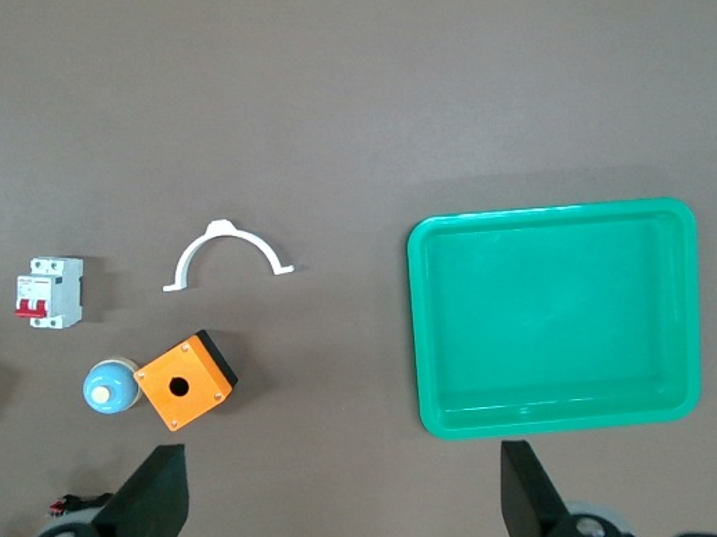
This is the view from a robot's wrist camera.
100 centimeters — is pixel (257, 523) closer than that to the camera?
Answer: Yep
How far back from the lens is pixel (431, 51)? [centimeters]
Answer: 60 centimeters
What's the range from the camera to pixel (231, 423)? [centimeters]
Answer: 66 centimeters
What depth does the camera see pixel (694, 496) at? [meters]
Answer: 0.65 meters
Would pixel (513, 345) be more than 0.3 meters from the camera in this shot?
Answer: Yep
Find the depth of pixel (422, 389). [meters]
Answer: 0.63 meters
